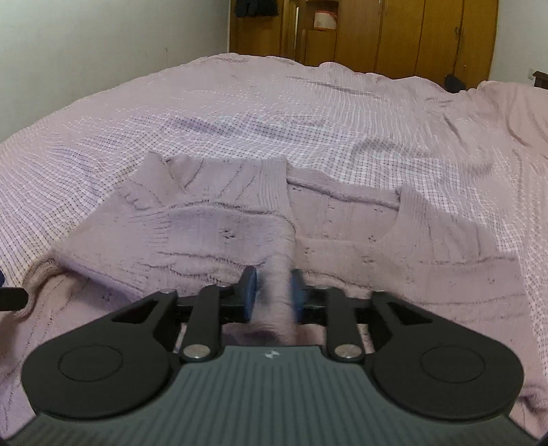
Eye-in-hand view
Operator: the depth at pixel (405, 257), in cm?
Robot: 22.1 centimetres, roughly.
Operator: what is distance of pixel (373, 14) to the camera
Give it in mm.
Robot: That's 1816 millimetres.
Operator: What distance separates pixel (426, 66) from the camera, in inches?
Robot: 76.6 inches from the camera.
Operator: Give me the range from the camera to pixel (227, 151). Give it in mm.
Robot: It's 371 millimetres away.
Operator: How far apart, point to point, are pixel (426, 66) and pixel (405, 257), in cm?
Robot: Just about 272.7 centimetres.
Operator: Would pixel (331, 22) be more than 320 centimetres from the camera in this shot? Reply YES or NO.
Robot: NO
